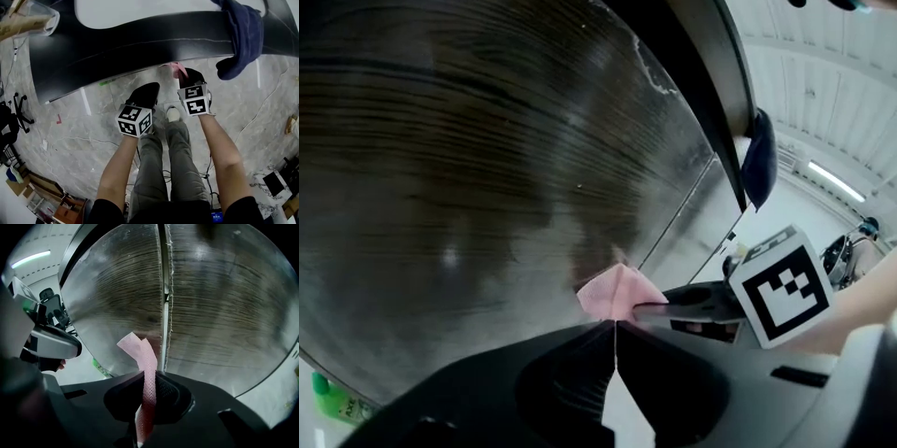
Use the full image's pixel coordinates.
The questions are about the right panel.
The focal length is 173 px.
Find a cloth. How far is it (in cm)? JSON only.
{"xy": [618, 291], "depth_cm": 20.7}
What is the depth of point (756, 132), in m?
0.164
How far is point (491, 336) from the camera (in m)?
0.133
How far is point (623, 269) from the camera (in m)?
0.195
